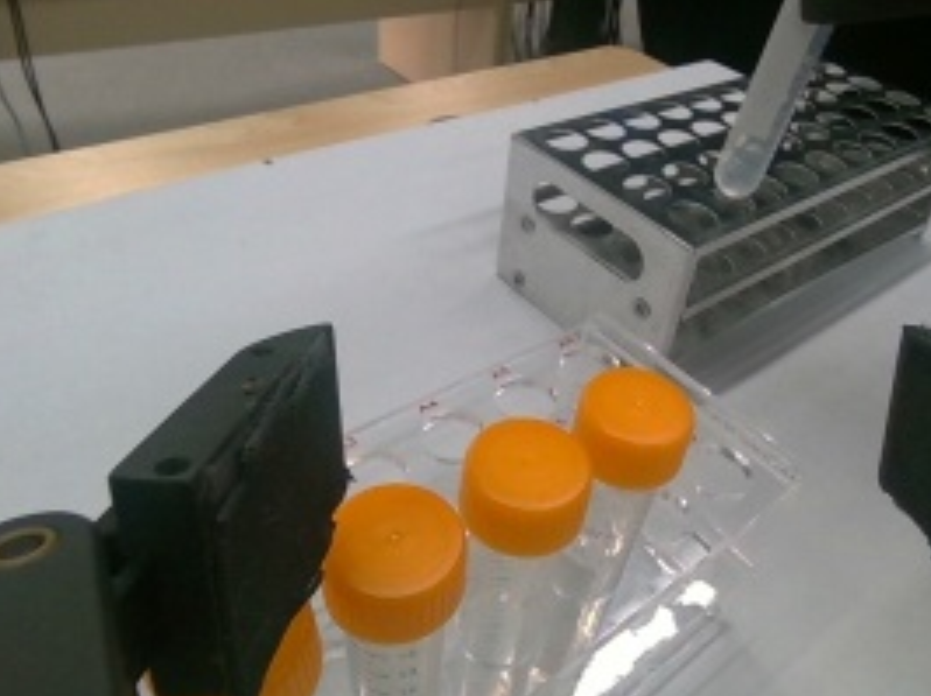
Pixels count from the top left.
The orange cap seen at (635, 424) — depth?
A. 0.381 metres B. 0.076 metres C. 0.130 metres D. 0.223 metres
C

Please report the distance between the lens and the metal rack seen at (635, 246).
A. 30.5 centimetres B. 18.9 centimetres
A

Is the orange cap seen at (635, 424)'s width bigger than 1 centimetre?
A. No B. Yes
B

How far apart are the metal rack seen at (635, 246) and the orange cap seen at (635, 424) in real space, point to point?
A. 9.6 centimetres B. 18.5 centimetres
B

